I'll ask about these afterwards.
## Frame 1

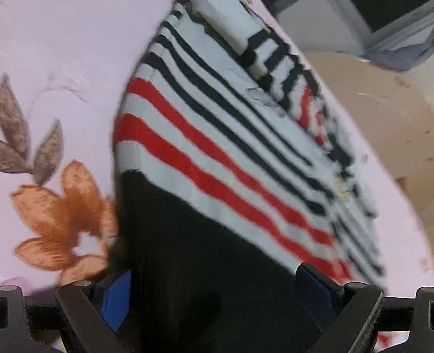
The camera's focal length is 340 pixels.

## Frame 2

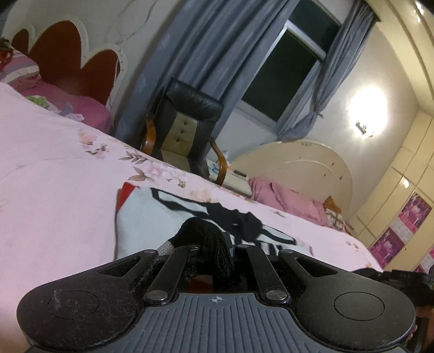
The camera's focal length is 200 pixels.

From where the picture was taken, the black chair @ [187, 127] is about 54.5 in away.
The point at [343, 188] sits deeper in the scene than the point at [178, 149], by 34.1 in.
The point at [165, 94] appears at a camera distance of 48.3 in.
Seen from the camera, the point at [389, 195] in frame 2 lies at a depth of 87.9 in.
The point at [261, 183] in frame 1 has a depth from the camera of 11.0 in.
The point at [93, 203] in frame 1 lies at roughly 6.0 in from the camera.
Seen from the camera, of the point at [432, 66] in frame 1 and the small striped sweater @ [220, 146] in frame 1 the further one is the point at [432, 66] in frame 1.
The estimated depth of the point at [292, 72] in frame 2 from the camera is 63.0 in.
